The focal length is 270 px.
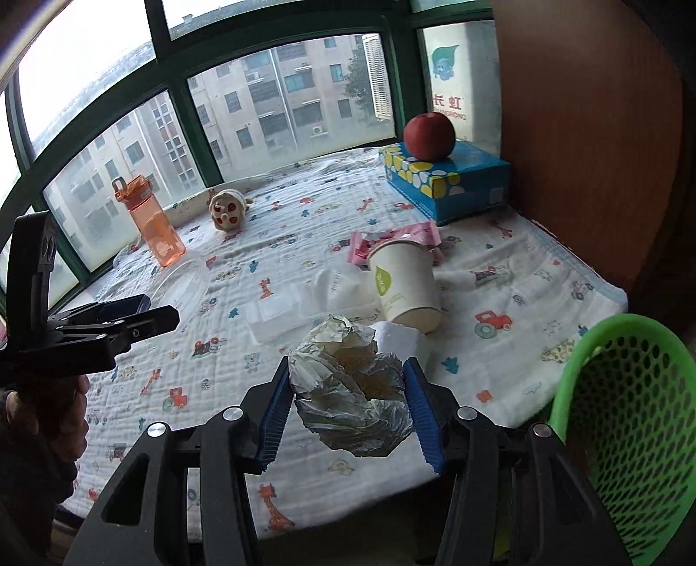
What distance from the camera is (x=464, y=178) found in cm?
33.9

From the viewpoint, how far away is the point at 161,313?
0.15 meters

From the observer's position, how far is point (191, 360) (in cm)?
30.6

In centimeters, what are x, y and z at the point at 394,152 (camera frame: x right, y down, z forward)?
(8.9, -27.1, 44.7)

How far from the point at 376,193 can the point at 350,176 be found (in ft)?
0.43

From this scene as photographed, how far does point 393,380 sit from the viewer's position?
0.11 m

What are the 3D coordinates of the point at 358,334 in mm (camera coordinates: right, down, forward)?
(5, 16, 114)

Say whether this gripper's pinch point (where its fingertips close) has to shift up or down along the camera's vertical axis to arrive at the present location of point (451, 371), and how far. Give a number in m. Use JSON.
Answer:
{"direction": "down", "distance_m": 0.033}

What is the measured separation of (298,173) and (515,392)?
70.6 cm

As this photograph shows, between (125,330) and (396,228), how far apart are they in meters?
0.38

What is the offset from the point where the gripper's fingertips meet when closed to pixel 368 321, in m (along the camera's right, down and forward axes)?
(0.023, -0.009, 0.170)

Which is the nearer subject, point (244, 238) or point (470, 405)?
point (470, 405)

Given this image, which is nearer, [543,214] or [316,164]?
[543,214]

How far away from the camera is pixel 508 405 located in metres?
0.19

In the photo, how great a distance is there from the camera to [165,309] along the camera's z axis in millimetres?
158

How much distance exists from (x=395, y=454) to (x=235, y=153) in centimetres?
77.9

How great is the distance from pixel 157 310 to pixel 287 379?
0.12 m

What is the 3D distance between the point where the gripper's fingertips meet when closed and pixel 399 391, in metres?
0.03

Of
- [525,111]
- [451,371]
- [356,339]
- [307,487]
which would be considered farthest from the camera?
[525,111]

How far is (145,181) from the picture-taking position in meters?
0.39

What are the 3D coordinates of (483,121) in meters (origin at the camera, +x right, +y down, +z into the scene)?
(0.497, -0.638, 0.727)

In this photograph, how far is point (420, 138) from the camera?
1.160 ft

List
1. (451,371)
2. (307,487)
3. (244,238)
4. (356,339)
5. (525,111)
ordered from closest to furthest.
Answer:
(356,339), (307,487), (451,371), (525,111), (244,238)

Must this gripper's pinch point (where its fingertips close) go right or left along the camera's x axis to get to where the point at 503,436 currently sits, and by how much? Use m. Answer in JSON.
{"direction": "right", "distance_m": 0.048}

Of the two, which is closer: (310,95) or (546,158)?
(546,158)

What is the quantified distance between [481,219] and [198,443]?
1.456ft

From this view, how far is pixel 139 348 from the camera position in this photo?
340mm
